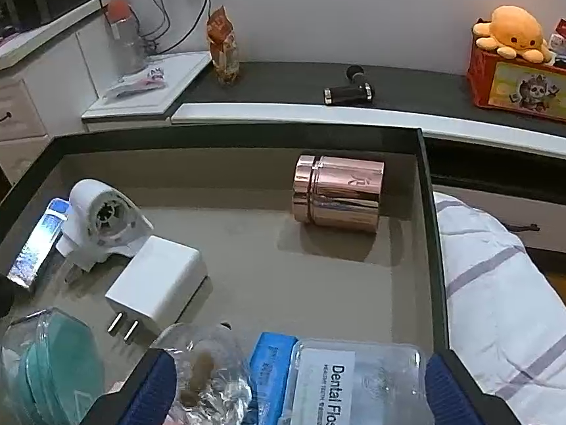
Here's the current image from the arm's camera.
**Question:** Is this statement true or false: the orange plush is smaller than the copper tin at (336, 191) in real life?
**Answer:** false

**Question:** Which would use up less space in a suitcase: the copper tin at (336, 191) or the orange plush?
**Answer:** the copper tin

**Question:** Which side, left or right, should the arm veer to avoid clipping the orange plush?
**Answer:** left

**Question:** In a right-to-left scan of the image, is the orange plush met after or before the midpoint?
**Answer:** before

